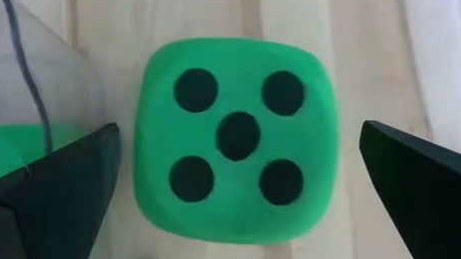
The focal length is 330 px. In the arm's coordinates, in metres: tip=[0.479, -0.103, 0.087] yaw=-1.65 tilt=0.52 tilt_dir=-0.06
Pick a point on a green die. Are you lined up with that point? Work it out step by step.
Green die: at (237, 122)
Going straight down, the gripper lands at: (246, 143)
Error right in the picture ≈ -0.003 m
Error up in the picture ≈ 0.008 m
Picture right, in the arm's axes = (cos(yaw), sin(yaw)) = (cos(-1.65), sin(-1.65)) = (-0.079, -0.997)
Picture up, in the arm's axes = (-sin(yaw), cos(yaw)) = (0.997, -0.079)
Move = error right × picture right + error up × picture up = -0.003 × (-0.079, -0.997) + 0.008 × (0.997, -0.079) = (0.008, 0.002) m
Goal = tip + move = (0.479, -0.103) + (0.008, 0.002) = (0.487, -0.101) m
Length of the move = √(0.008² + 0.002²) = 0.008 m
Lined up (within 0.02 m)? 0.008 < 0.02, so yes
